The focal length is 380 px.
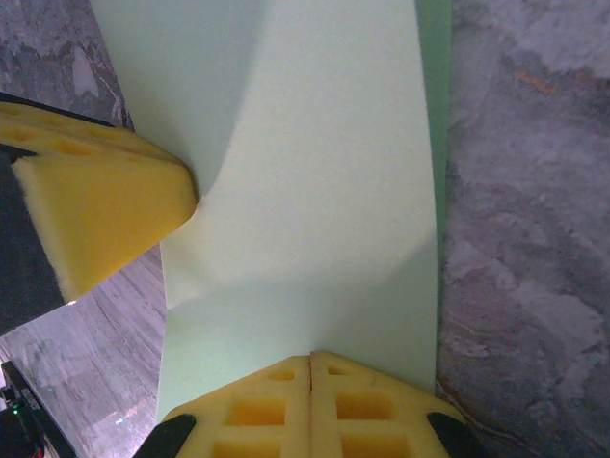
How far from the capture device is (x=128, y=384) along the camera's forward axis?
0.192 metres

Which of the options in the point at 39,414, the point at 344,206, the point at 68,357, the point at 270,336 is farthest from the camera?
the point at 39,414

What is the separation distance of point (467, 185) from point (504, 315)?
2.2 centimetres

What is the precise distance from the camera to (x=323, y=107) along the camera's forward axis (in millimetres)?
73

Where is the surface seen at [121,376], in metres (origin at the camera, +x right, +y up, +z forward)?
(-0.096, -0.077, 0.196)

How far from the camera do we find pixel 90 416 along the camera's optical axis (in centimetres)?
26.4

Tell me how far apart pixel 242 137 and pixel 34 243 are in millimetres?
51

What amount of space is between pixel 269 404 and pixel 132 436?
184 millimetres

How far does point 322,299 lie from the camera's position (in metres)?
0.085

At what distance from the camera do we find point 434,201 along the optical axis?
0.209ft

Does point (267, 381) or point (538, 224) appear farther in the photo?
point (267, 381)

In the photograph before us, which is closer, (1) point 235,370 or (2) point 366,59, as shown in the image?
(2) point 366,59

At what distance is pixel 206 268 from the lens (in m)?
0.114

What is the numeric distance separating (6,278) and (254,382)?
0.193 ft

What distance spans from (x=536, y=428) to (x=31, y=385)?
49.3cm

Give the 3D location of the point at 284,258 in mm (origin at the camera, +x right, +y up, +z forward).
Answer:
(-5, -7, 90)

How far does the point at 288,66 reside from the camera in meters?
0.075

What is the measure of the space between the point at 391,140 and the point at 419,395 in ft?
0.153

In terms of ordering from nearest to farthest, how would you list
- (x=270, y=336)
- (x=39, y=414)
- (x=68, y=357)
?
(x=270, y=336)
(x=68, y=357)
(x=39, y=414)

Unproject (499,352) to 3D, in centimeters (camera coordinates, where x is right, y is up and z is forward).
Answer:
(3.3, -2.1, 6.3)

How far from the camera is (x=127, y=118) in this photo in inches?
5.00

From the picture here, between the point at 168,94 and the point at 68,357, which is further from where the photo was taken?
the point at 68,357

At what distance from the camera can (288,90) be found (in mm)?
77
